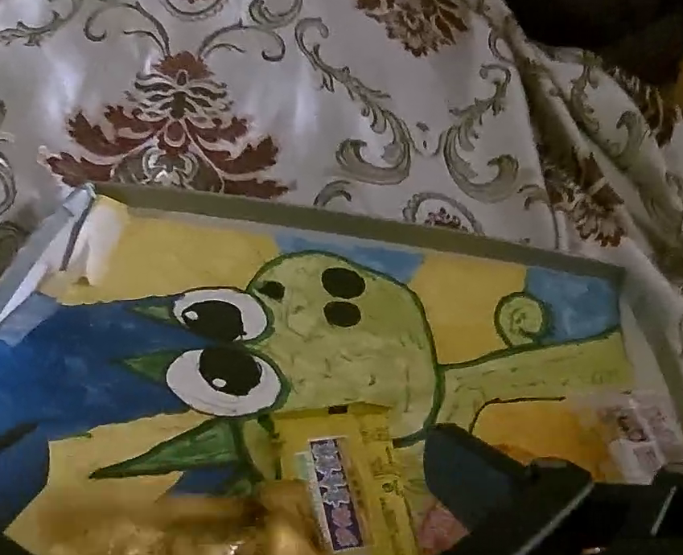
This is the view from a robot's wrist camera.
Question: Need the farther of point <533, 344> and point <545, 81> from the camera.
Answer: Point <545, 81>.

Question: Is point <405, 128> at a shallower depth than the painted tray seen at <657, 338>? Reply YES or NO.
Answer: NO.

Question: Give me the depth of point <426, 208>. [mm] No need to be exact. Don't use digits.
Answer: Four hundred twenty-two millimetres.

Question: If you stretched a string from point <533, 344> straight to the painted tray seen at <657, 338>, how long would it be? [mm] No need to be exact. Don't use digits.
Answer: Eighty-three millimetres.

